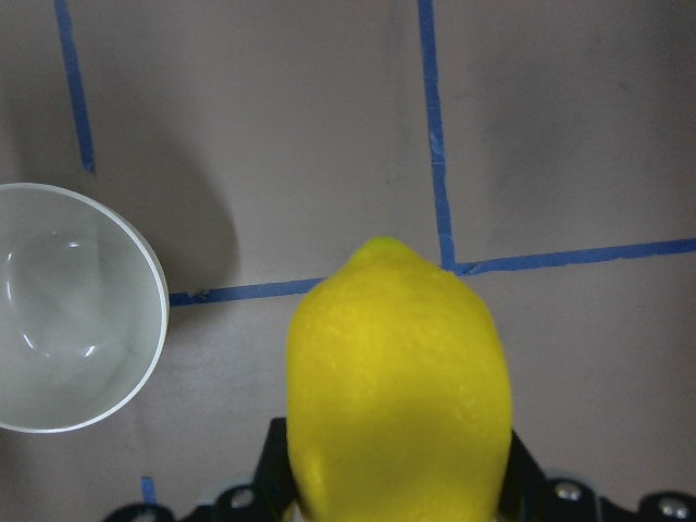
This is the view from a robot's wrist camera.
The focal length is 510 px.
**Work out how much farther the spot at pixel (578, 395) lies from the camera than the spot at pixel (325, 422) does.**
Along the optical axis, the spot at pixel (578, 395) is offset behind the spot at pixel (325, 422) by 0.262 metres.

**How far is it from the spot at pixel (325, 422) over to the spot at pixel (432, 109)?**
The estimated distance from the spot at pixel (432, 109) to the spot at pixel (325, 422) is 0.275 metres.

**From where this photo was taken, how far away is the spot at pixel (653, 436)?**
The spot at pixel (653, 436) appears at a camera distance of 0.384 metres.

